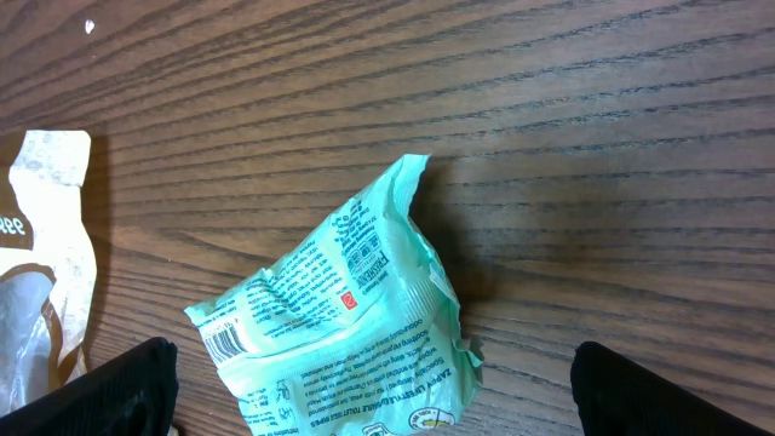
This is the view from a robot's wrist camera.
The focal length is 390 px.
Q1. If objects are stored in an array ordered by image column, with index 0 at the left, which gets index 0: the small barcode near (224, 345) or the green packet near (343, 357)?
A1. The small barcode.

Q2. Suppose a tracker confused the two and placed the small barcode near (224, 345) at the green packet near (343, 357)'s location. In the image, is its error toward the right or left?
A2. Right.

